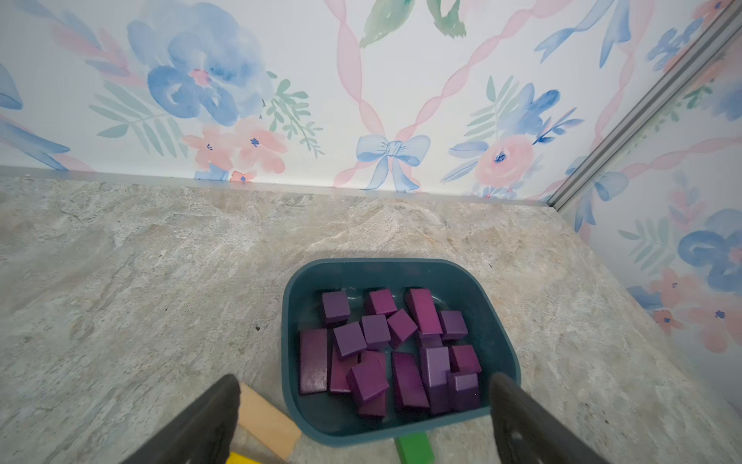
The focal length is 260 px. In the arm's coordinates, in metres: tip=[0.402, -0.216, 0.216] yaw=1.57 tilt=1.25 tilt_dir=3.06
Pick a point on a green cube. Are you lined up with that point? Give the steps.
Green cube: at (413, 445)
Where the gripper would land, going straight down: (319, 444)
Gap right in the image: about 0.095 m
Gap up in the image: about 0.008 m
Image right, in the arm's axes = (cos(yaw), sin(yaw)) = (cos(1.57), sin(1.57)) = (0.001, 1.000)
Image up, in the arm's axes = (-sin(yaw), cos(yaw)) = (-1.000, 0.001)
Move = gap right * image right + gap up * image up = 0.095 * (0.001, 1.000) + 0.008 * (-1.000, 0.001) = (-0.008, 0.095) m
Target = tip + move = (0.402, -0.216) + (-0.008, 0.095) = (0.394, -0.121) m
Distance to move = sqrt((-0.008)^2 + 0.095^2) = 0.095 m
Lined up (within 0.02 m)? 0.095 >= 0.02, so no
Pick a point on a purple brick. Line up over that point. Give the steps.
Purple brick: at (313, 339)
Where the gripper would land, going straight down: (319, 444)
Gap right in the image: about -0.013 m
Gap up in the image: about 0.089 m
Image right, in the arm's axes = (cos(yaw), sin(yaw)) = (cos(1.57), sin(1.57)) = (0.001, 1.000)
Image up, in the arm's axes = (-sin(yaw), cos(yaw)) = (-1.000, 0.001)
Move = gap right * image right + gap up * image up = -0.013 * (0.001, 1.000) + 0.089 * (-1.000, 0.001) = (-0.089, -0.013) m
Target = tip + move = (0.402, -0.216) + (-0.089, -0.013) = (0.313, -0.229) m
Distance to move = sqrt((-0.089)^2 + (-0.013)^2) = 0.090 m
Lined up before the move (within 0.02 m)? 0.090 >= 0.02, so no
